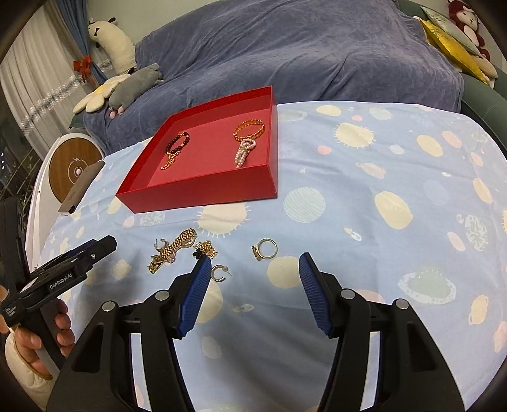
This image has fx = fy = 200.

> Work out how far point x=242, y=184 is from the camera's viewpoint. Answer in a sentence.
Point x=242, y=184 sits about 20.6 cm away.
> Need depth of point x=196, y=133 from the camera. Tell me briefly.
38.5 cm, roughly.
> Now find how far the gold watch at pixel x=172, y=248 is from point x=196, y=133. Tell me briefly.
Straight line: 26.8 cm.
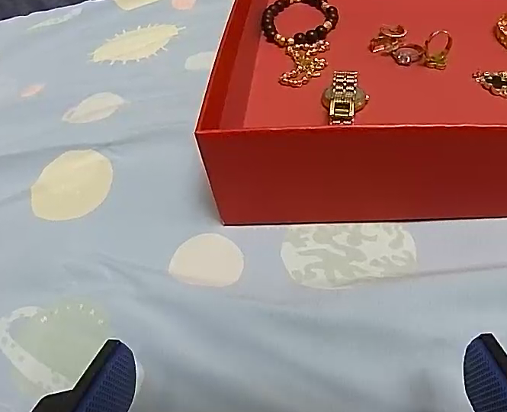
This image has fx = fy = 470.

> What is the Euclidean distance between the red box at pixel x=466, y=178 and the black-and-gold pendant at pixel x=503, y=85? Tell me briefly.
Estimated: 10.9 cm.
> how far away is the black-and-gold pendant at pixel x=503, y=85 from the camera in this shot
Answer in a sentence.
It's roughly 23.1 cm from the lens.
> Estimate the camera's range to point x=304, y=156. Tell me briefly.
Looks like 16.2 cm.
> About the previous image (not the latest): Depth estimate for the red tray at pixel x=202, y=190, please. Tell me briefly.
About 22.0 cm from the camera.
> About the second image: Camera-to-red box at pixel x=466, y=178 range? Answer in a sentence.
It's about 16.1 cm away.
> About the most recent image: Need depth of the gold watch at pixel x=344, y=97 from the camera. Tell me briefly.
Roughly 22.5 cm.
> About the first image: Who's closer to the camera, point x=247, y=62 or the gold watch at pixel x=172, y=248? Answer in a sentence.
The gold watch at pixel x=172, y=248 is nearer.
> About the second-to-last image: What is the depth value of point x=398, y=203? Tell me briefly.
17.0 cm from the camera.
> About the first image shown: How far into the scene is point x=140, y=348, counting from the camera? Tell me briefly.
Depth: 14.3 cm.
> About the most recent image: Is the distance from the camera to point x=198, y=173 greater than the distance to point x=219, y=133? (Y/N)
Y
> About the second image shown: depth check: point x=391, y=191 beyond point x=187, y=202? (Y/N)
N
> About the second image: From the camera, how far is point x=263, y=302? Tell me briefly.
Roughly 16.8 cm from the viewpoint.
